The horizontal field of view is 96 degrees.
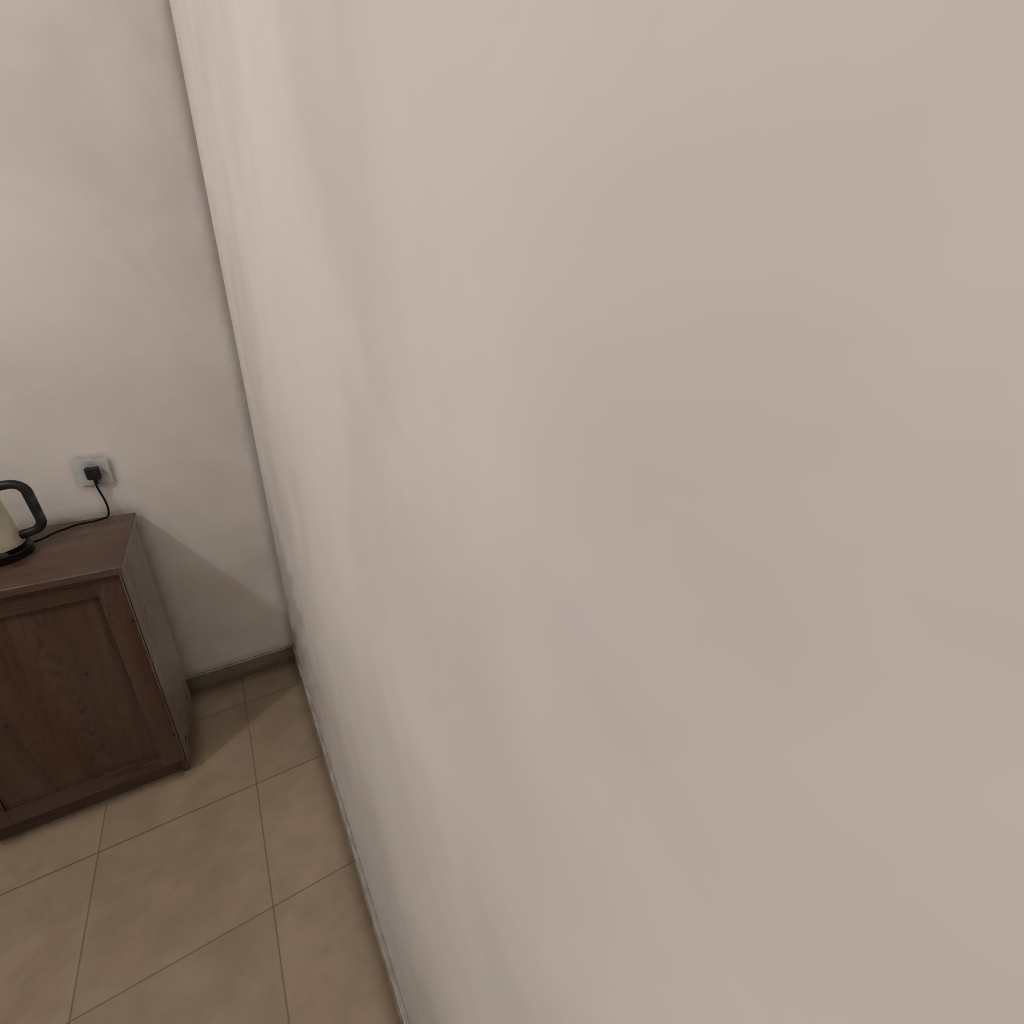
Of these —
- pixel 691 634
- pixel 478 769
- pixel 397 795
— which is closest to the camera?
pixel 691 634

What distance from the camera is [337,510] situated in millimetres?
548

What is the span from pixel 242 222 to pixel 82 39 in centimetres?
98.1

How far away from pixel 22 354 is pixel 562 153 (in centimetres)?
182.3

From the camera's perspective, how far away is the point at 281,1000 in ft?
3.391

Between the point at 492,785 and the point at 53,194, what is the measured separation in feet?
5.965

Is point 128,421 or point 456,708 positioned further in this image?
point 128,421

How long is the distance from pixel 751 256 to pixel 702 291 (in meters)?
0.012

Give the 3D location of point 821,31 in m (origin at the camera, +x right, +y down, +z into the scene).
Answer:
(0.054, -0.084, 0.079)

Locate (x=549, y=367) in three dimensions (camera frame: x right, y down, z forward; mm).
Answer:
(13, -51, 160)

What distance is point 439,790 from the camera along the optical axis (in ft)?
1.291

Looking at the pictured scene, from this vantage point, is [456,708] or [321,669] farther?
[321,669]

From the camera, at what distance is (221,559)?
68.41 inches

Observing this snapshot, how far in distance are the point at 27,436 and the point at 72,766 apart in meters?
0.974

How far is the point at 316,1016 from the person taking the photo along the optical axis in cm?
101.2

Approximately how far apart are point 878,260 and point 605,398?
0.071 m

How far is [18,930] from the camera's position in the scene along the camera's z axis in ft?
3.720

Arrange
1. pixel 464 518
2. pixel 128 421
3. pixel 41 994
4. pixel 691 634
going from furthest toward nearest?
pixel 128 421
pixel 41 994
pixel 464 518
pixel 691 634

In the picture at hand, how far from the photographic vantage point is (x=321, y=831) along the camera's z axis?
1372mm

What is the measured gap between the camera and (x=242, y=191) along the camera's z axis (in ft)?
2.358

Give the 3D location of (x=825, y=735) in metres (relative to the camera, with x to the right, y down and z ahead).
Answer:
(0.070, 0.050, 0.102)

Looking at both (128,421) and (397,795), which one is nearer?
(397,795)

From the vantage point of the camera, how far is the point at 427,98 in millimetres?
194
